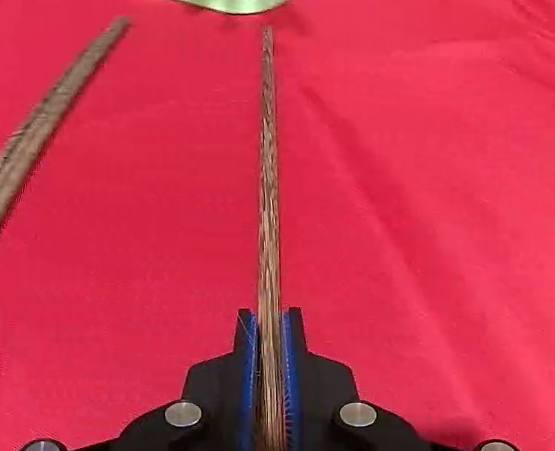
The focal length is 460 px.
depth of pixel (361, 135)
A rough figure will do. approximately 18 centimeters
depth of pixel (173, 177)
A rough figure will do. approximately 17 centimeters
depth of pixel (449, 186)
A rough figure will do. approximately 17 centimeters
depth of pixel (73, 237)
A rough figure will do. approximately 16 centimeters
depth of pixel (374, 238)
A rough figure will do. approximately 15 centimeters
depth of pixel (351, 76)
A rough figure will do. approximately 21 centimeters
